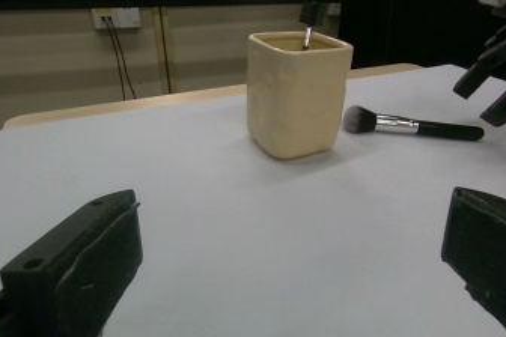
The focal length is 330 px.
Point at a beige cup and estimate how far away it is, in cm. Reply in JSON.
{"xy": [297, 77], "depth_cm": 28.1}
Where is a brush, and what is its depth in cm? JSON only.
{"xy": [362, 121], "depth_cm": 38.8}
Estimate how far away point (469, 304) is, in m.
0.20
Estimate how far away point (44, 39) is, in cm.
119.1
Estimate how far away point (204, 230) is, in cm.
25.0
